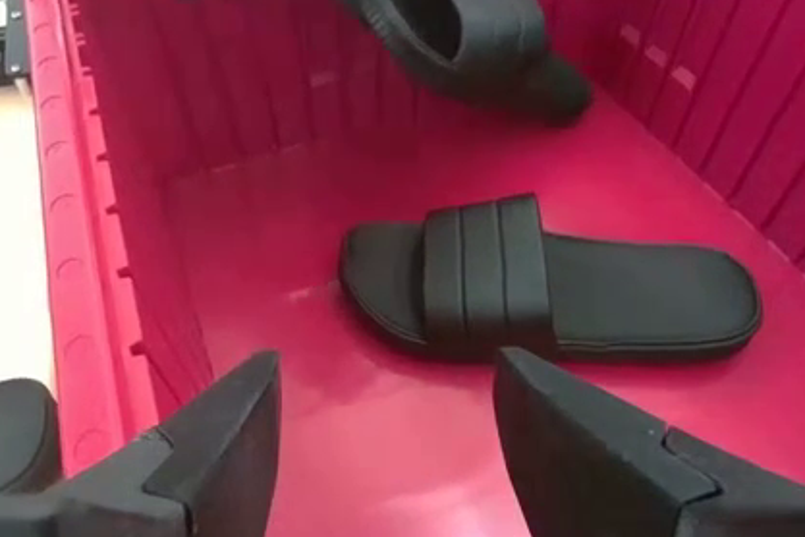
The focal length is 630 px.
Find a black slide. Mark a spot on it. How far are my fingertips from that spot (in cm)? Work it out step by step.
Where the fingertips would meet: pixel (393, 370), depth: about 10.9 cm
Black slide: pixel (468, 284), depth: about 37.1 cm
Ahead = object depth - fingertip depth = 37.1 - 10.9 = 26.2 cm
Right of the fingertips: about 7.0 cm
Down from the fingertips: about -0.6 cm
Distance = sqrt(ahead^2 + right^2 + down^2) = sqrt(26.2^2 + 7.0^2 + (-0.6)^2) = 27.1 cm
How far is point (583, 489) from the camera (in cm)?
7.6
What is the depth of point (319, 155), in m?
0.517
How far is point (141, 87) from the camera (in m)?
0.432
